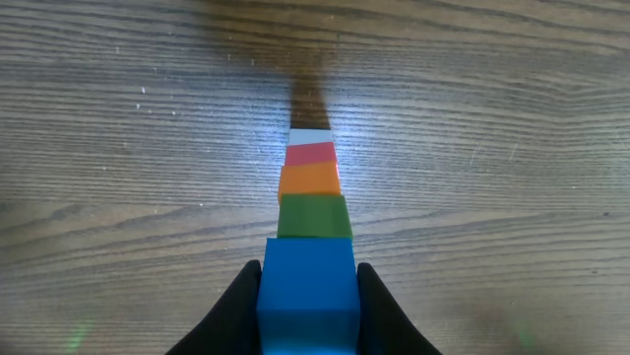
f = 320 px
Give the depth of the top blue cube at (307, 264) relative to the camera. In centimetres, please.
8.7 cm
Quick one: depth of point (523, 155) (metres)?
0.211 m
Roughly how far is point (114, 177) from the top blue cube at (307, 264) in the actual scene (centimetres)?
17.9 cm
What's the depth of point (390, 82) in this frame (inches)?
7.3 in
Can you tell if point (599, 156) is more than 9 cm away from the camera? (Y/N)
Y
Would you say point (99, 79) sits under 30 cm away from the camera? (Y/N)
Y
